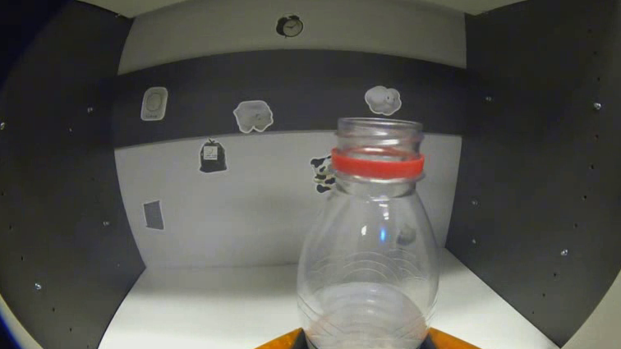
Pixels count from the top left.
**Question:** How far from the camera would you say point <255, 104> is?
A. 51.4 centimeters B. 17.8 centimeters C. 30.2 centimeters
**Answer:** C

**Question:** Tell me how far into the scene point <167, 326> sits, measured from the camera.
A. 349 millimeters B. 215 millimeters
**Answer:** B

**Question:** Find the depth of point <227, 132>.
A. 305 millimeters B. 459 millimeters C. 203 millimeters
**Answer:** A

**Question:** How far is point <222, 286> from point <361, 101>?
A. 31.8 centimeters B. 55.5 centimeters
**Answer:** A

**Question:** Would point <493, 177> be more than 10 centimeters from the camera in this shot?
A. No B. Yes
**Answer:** B

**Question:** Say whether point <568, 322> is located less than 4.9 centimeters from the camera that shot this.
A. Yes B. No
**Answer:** B

